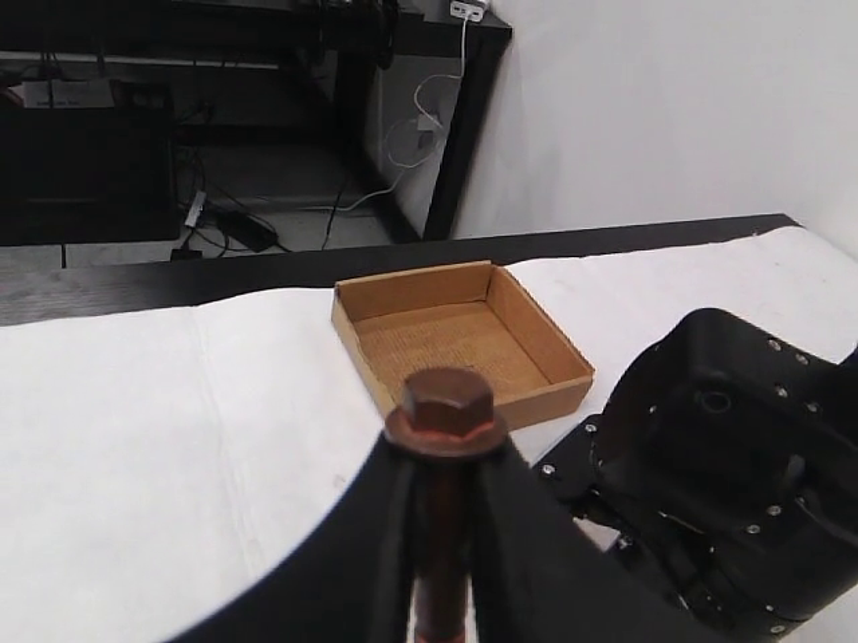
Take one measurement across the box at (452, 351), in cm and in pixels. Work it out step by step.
True size ≈ 17.3 cm
Edge pixels: (355, 364), (567, 336)
Size in pixels = sqrt((567 - 355)^2 + (364 - 336)^2) = 214 px
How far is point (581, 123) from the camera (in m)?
1.232
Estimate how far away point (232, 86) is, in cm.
255.5
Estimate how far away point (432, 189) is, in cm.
174.3
